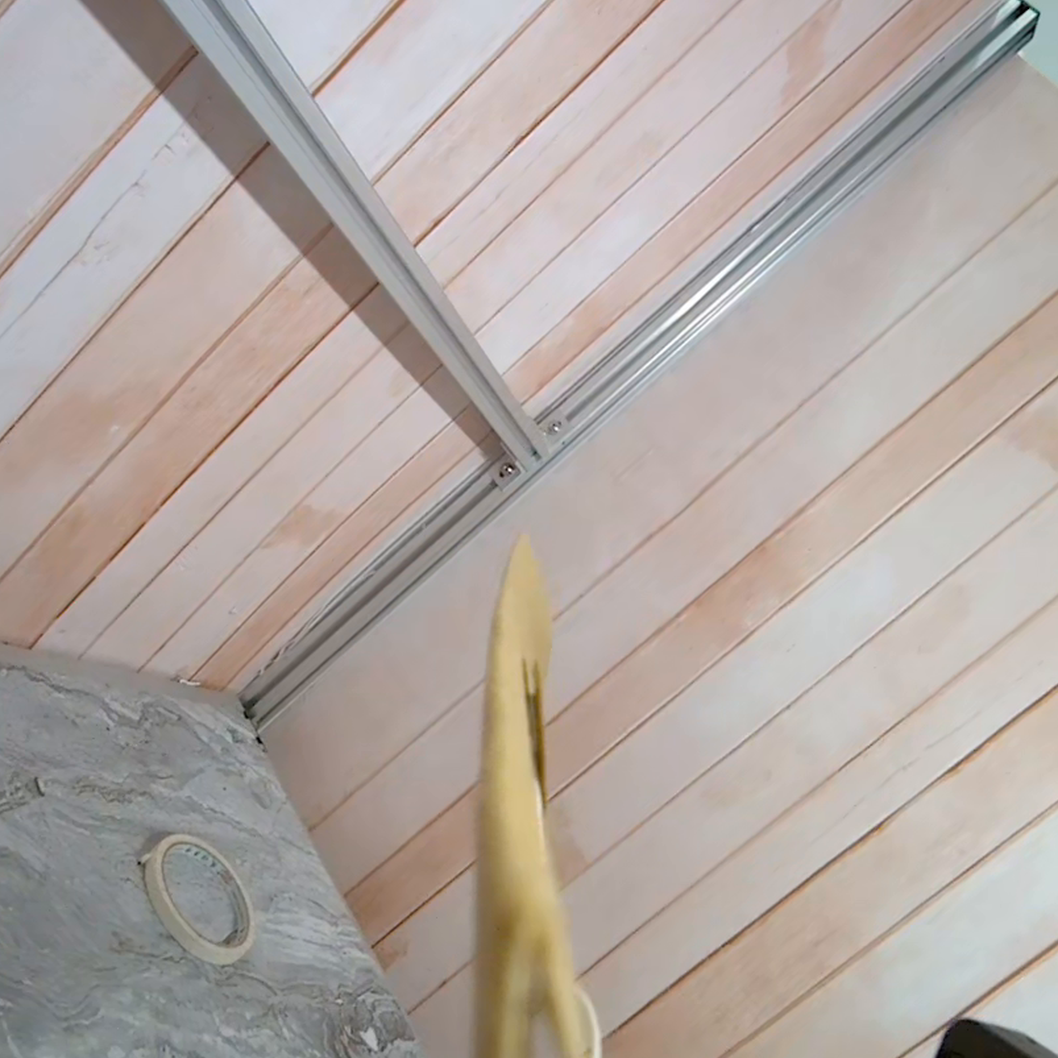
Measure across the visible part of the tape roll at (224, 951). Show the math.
Physical size ≈ 9.4 cm
Edges: (158, 842), (244, 956)
Size in the image = √((244 - 158)² + (956 - 842)²) = 143 px
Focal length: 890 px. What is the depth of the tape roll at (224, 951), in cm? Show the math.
Distance = focal length × physical size / size in the image = 890 × 9.4 / 143 = 58.5 cm
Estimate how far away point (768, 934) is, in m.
0.75
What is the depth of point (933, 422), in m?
0.77
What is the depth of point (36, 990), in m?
0.46
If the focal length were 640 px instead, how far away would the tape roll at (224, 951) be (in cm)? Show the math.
Distance = focal length × physical size / size in the image = 640 × 9.4 / 143 = 42.1 cm
